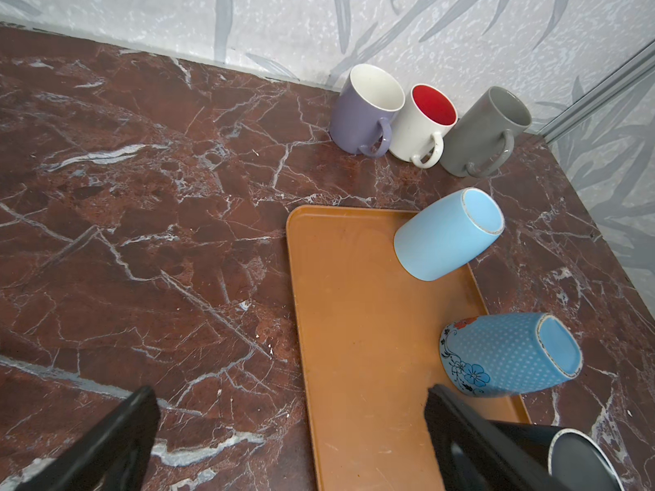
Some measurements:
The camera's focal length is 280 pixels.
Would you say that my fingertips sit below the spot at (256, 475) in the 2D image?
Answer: No.
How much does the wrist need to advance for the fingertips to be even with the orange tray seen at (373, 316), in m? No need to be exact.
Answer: Approx. 0.20m.
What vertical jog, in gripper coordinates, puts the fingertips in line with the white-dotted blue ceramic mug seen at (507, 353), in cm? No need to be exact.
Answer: It's 12cm down.
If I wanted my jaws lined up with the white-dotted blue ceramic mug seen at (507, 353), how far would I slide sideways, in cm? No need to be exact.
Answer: 21cm right.
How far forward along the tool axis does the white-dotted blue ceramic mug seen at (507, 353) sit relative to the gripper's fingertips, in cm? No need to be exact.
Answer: That'd be 13cm.
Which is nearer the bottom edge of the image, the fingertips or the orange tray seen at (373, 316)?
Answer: The fingertips are closer to the bottom edge than the orange tray seen at (373, 316).
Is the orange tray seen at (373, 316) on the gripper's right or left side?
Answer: Looks like right.
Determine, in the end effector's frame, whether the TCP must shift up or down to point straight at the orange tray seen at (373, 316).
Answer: Shift down.
